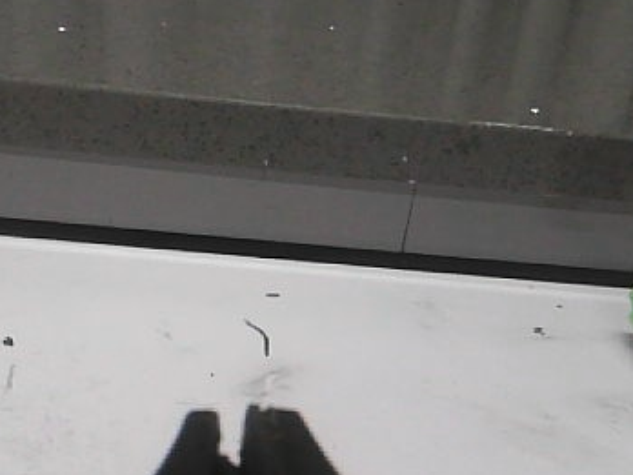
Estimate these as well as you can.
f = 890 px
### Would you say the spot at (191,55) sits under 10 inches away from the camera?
No.

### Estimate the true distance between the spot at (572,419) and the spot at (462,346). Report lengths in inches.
2.7 inches.

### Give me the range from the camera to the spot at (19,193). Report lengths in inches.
20.2 inches.

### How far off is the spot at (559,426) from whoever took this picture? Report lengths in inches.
16.6 inches.

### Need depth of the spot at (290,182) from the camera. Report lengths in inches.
20.4 inches.

